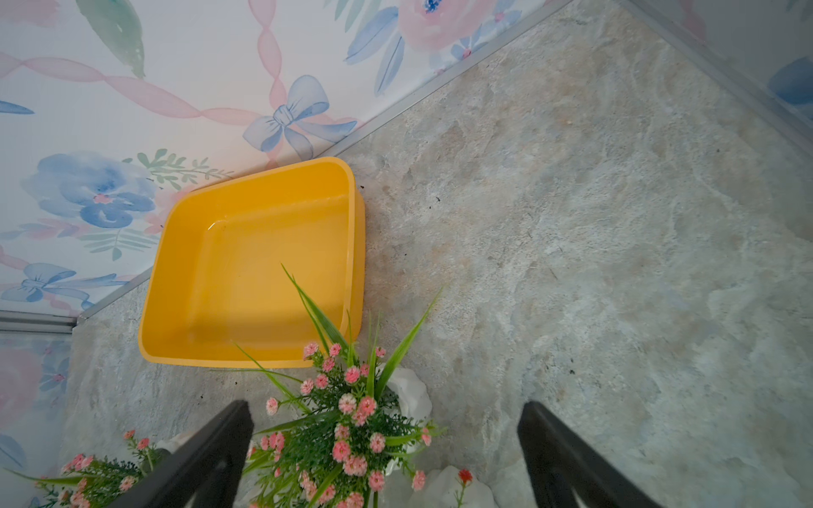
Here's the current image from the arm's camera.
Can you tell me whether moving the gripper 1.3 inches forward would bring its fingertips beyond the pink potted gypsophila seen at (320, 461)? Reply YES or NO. NO
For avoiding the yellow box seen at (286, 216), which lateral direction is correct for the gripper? right
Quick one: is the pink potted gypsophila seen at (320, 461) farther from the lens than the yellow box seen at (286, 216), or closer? closer
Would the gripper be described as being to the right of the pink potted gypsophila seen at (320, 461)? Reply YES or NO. YES
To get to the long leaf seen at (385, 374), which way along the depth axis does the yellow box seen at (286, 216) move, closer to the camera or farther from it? closer
